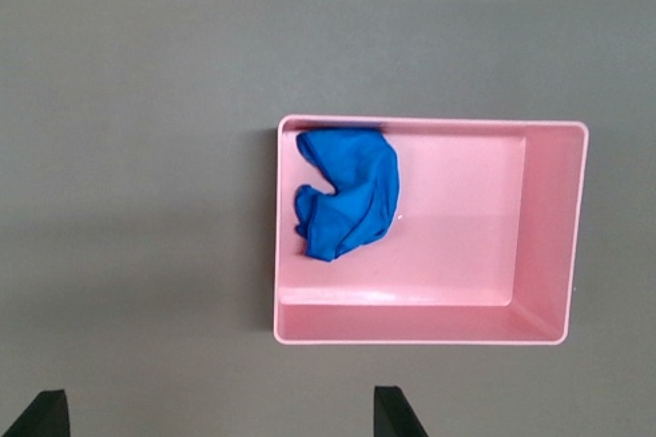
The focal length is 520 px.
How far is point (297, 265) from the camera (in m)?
0.65
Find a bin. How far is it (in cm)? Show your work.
Location: (553, 234)
Opposite edges: (276, 229), (576, 237)
Size in the image = √((576 - 276)² + (237 - 229)²) = 300 px
Physical size ≈ 33.2 cm
Distance from the camera = focal length · physical size / size in the image = 520 · 33.2 / 300 = 57.5 cm
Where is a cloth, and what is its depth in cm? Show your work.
Location: (349, 191)
Opposite edges: (297, 194), (398, 194)
Size in the image = 398 - 297 = 101 px
Physical size ≈ 11.9 cm
Distance from the camera = focal length · physical size / size in the image = 520 · 11.9 / 101 = 61.3 cm
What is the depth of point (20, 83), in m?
0.61
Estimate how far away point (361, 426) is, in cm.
68.0
